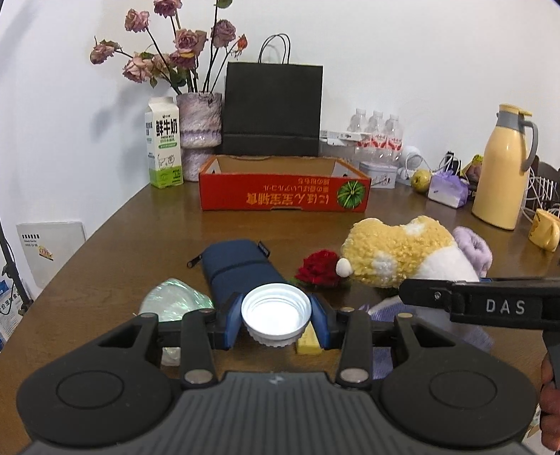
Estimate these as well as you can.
Depth check: is the table near (135, 245) in front of the white cap near (276, 316) from the camera's point of view? Reply YES or NO.

NO.

The point at (385, 61) or the point at (341, 286): which one is farther away from the camera?

The point at (385, 61).

In three-dimensional space, how far apart are the table near (135, 245) and the white cap near (276, 316)? Round it.

0.31 m.

depth of the point at (272, 26)
Round it.

0.64 m.

Find the distance between the point at (291, 32) and the camera. Round it.

0.65 m.

